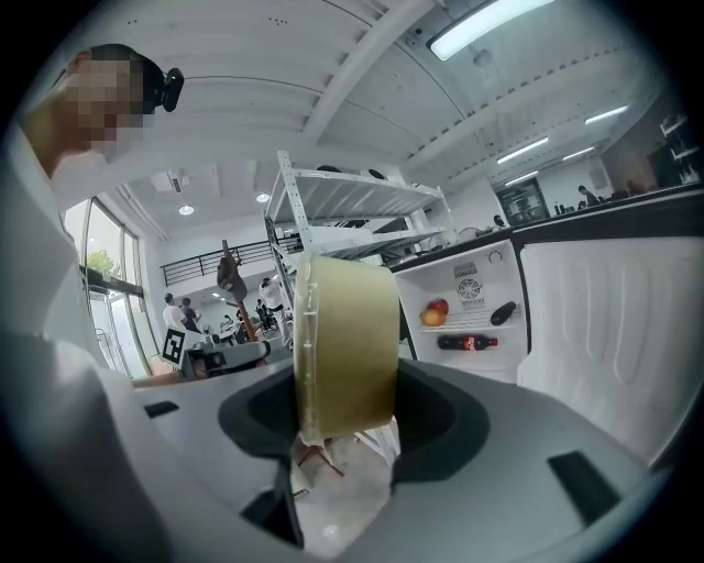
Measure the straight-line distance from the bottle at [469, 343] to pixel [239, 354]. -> 73.1 centimeters
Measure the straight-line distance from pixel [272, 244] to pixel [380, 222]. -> 475.9 centimeters
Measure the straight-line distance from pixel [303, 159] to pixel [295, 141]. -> 21.5 centimeters
